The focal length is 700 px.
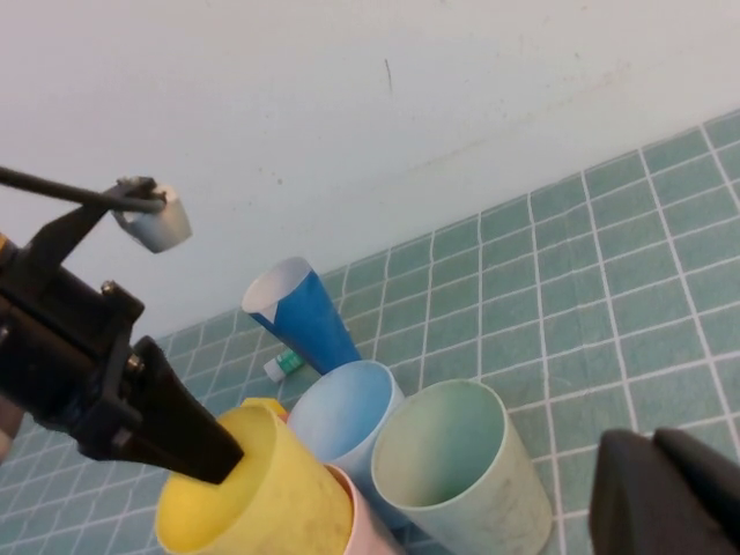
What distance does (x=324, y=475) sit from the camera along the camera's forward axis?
35.8cm

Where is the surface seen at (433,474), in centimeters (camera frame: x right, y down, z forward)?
(4.3, 11.2, 41.8)

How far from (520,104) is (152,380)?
0.43 m

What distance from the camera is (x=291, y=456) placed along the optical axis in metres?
0.34

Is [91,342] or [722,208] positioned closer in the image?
[91,342]

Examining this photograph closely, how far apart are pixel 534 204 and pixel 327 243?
21.9cm

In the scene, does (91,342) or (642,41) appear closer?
(91,342)

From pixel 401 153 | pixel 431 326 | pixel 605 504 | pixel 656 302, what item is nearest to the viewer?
pixel 605 504

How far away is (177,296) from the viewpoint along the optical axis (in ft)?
2.70

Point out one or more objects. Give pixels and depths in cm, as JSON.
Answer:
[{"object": "dark blue cone cup", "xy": [306, 318], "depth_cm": 49.3}, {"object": "pale green cup", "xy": [457, 464], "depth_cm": 42.3}]

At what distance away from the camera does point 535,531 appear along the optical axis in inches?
15.34

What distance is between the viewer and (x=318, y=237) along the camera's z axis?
735mm

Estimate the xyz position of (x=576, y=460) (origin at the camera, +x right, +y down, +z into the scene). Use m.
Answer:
(0.131, 0.106, 0.430)

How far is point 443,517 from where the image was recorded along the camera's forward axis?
0.35 meters

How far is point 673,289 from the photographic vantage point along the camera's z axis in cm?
48.6

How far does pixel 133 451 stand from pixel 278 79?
41.2 cm

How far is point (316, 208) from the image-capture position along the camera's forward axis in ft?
2.34

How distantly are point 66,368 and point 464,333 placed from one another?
35.0 cm
